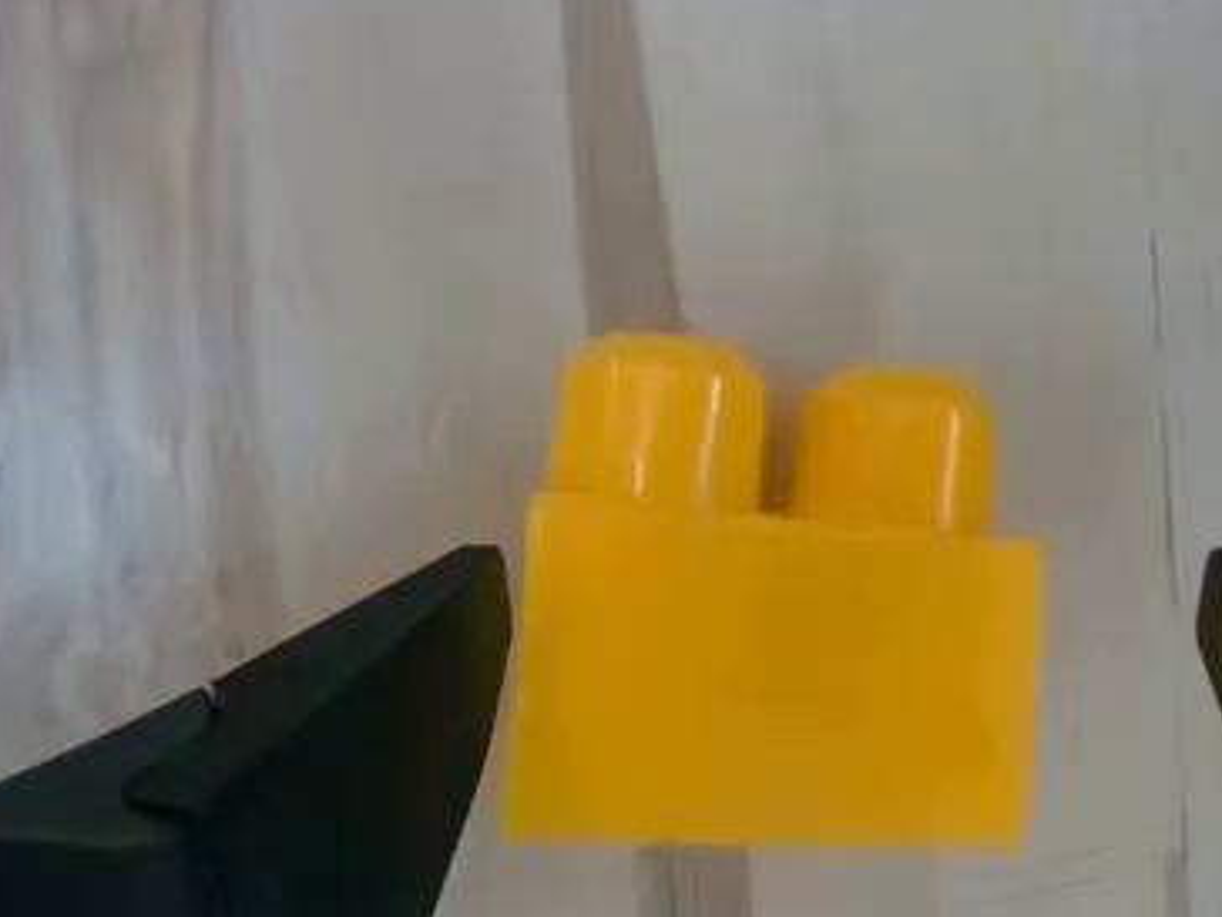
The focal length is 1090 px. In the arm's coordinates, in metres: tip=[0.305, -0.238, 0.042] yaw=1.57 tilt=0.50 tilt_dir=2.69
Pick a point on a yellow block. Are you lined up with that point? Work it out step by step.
Yellow block: pixel (773, 616)
Going straight down, the gripper lands at: (832, 594)
Error right in the picture ≈ -0.007 m
Error up in the picture ≈ -0.003 m
Picture right, in the arm's axes = (cos(yaw), sin(yaw)) = (cos(1.57), sin(1.57)) = (0.001, 1.000)
Picture up, in the arm's axes = (-sin(yaw), cos(yaw)) = (-1.000, 0.001)
Move = error right * picture right + error up * picture up = -0.007 * (0.001, 1.000) + (-0.003) * (-1.000, 0.001) = (0.003, -0.007) m
Goal = tip + move = (0.305, -0.238) + (0.003, -0.007) = (0.308, -0.245) m
Length of the move = sqrt(0.003^2 + (-0.007)^2) = 0.008 m
Lined up (within 0.02 m)? 0.008 < 0.02, so yes
